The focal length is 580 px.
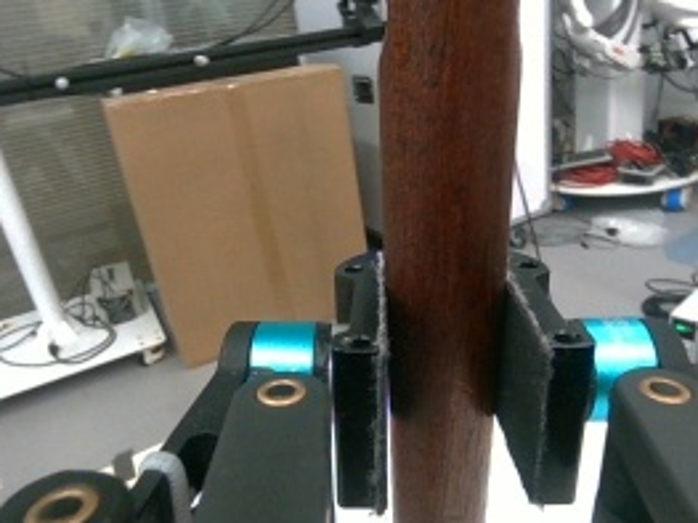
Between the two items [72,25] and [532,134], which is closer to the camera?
[72,25]

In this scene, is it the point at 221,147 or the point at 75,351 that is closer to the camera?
the point at 221,147

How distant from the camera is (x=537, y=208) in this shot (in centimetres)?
266.5

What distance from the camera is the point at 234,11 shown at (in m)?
2.388

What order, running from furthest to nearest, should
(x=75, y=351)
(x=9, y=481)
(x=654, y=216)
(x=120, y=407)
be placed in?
(x=654, y=216)
(x=75, y=351)
(x=120, y=407)
(x=9, y=481)

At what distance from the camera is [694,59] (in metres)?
2.773

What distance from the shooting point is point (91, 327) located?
213.6 centimetres

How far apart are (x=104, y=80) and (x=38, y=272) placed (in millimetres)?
1148

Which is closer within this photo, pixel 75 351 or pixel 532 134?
pixel 75 351

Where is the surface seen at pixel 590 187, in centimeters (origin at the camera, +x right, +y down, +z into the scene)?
(119.2, -36.6, 279.5)

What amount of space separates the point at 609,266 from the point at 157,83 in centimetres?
189.3

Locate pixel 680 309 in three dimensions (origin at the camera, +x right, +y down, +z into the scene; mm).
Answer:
(977, 141, 1642)

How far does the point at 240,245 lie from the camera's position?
76.30 inches

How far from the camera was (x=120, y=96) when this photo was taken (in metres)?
1.833

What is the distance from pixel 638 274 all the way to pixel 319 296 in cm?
124.5

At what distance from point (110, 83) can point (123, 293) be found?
130.1cm

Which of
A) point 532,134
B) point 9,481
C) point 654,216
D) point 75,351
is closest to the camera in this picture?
point 9,481

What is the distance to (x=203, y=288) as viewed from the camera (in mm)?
1938

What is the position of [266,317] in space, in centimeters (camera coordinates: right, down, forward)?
(-28.7, 19.8, 205.1)

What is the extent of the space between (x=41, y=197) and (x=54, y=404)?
798mm

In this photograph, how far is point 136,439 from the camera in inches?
65.29

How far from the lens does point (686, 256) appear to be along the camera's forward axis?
2277 millimetres

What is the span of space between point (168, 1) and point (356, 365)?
8.230 feet
